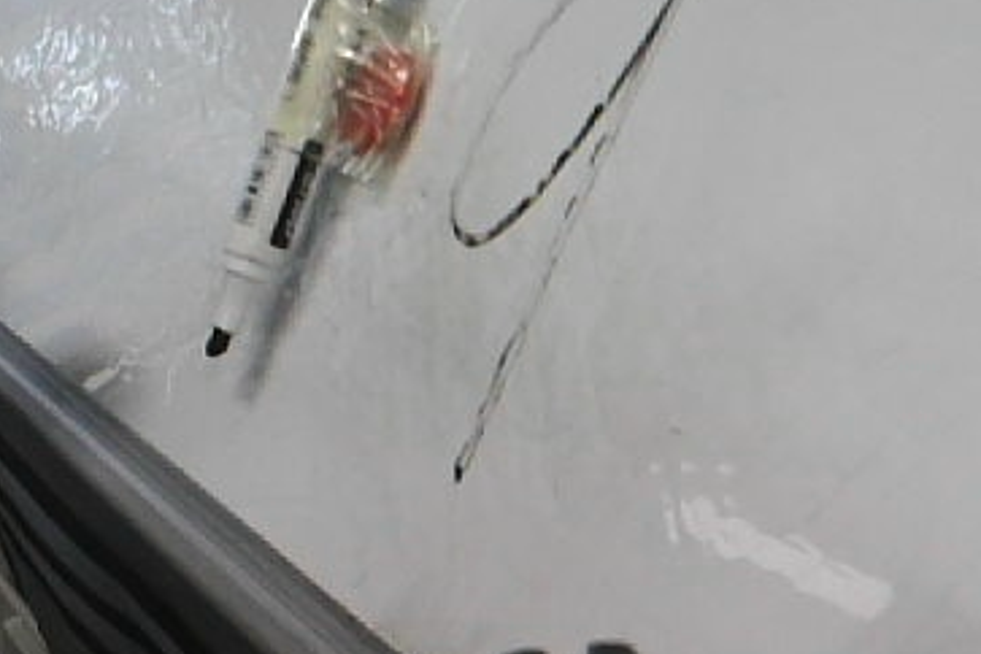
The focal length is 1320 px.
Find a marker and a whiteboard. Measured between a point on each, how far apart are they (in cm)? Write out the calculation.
Marker: at (320, 131), depth ≈ 32.9 cm
Whiteboard: at (958, 401), depth ≈ 21.3 cm
Difference in the image plane ≈ 14.0 cm
Depth difference = 32.9 - 21.3 = 11.6 cm
Straight-line distance = √(difference in the image plane² + depth difference²) = √(14.0² + 11.6²) = 18.2 cm
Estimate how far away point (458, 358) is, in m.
0.298
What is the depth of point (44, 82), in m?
0.503
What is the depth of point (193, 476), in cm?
35.9
